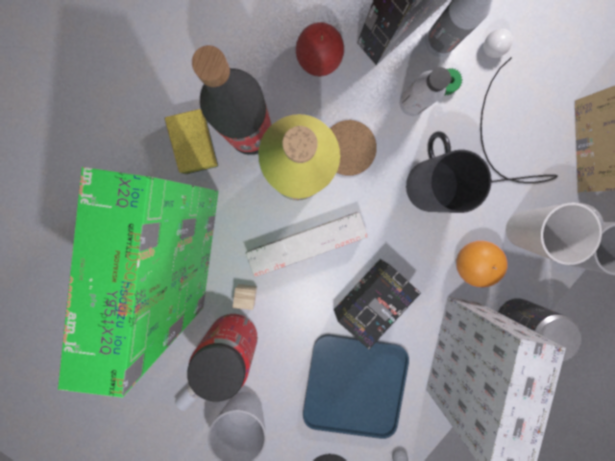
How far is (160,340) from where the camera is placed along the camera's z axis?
1.394 feet

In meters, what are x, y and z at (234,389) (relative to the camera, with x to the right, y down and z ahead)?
(-0.098, 0.216, 0.498)

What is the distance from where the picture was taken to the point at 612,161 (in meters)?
0.569

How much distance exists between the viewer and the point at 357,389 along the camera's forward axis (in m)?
0.651

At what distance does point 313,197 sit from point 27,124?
0.488 metres

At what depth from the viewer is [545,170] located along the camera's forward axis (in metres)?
0.640

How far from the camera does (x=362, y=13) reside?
0.613 m

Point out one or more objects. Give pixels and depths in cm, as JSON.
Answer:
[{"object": "mug", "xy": [450, 180], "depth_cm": 63.2}, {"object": "jar", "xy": [223, 358], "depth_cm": 49.4}, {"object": "tray", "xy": [355, 387], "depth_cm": 65.1}, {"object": "box", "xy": [375, 303], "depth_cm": 57.3}]

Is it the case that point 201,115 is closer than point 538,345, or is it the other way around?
point 538,345

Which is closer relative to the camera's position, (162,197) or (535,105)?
(162,197)

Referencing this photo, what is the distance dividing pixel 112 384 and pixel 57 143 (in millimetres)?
462

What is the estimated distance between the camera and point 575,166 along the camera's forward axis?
64.2cm

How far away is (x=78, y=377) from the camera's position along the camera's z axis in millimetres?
334

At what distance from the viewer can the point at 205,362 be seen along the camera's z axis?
0.494 metres

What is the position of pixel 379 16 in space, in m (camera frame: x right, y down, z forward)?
(0.098, -0.293, 0.503)

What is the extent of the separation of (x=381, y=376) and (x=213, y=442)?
29.9 centimetres

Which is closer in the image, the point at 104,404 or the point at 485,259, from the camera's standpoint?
the point at 485,259

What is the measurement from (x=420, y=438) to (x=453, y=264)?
12.66 inches
